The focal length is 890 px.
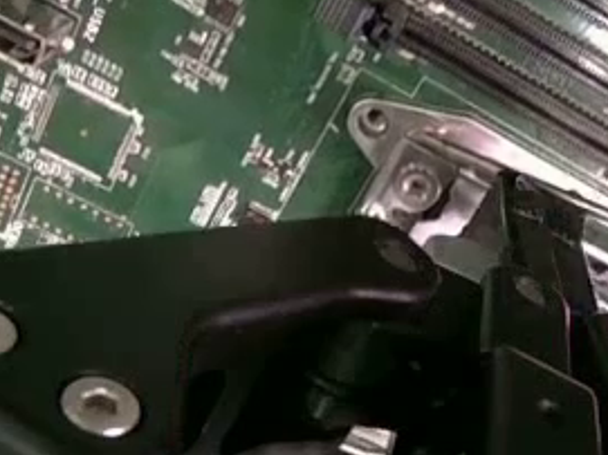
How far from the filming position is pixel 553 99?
155 millimetres

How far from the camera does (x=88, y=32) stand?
16.7 cm

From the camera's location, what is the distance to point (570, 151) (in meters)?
0.161

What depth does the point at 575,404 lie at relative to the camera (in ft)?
0.304

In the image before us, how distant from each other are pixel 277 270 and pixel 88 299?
23 millimetres

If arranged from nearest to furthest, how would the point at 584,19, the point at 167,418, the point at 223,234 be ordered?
1. the point at 167,418
2. the point at 223,234
3. the point at 584,19

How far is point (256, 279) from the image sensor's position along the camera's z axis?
0.325 ft

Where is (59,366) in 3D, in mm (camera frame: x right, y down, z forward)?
(-20, 12, 78)

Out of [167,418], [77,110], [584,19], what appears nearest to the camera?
[167,418]

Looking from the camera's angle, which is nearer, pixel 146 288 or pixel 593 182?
pixel 146 288

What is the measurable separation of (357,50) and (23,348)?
0.323 feet

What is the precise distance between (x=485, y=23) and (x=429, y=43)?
0.010 meters

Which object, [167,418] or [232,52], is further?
[232,52]

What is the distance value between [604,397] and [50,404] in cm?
6.7

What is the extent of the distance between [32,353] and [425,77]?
3.98 inches

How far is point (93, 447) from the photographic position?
0.235 ft

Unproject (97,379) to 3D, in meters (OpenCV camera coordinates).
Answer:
(-0.017, 0.013, 0.078)

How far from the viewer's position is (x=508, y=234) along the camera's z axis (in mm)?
140

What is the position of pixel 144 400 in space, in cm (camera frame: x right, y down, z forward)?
(-1.3, 1.5, 7.8)

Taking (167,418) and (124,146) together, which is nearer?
(167,418)

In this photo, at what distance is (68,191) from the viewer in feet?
0.599

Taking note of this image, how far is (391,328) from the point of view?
108mm
